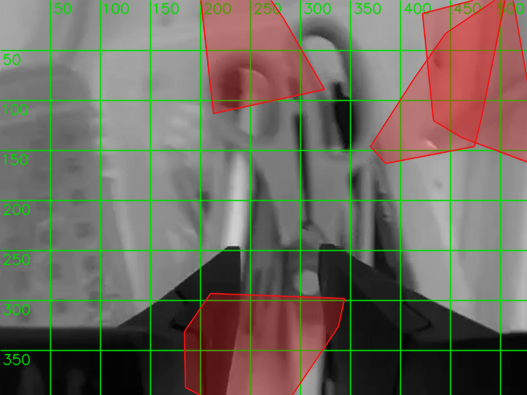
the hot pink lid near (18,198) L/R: left
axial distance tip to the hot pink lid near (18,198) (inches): 3
